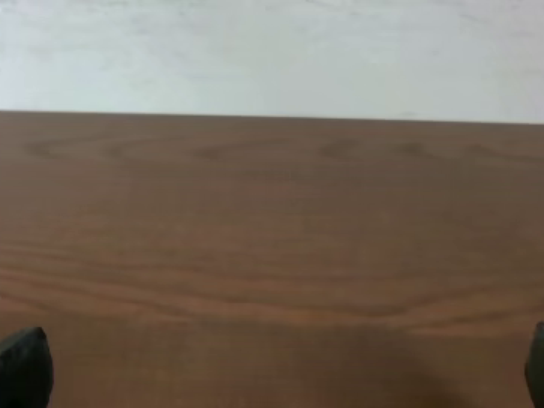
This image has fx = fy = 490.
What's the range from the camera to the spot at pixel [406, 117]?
0.60 meters, roughly.
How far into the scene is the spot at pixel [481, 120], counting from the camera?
I'd estimate 0.59 meters.
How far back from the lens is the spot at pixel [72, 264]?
Its depth is about 0.38 meters.
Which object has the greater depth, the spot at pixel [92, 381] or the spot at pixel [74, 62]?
The more distant is the spot at pixel [74, 62].
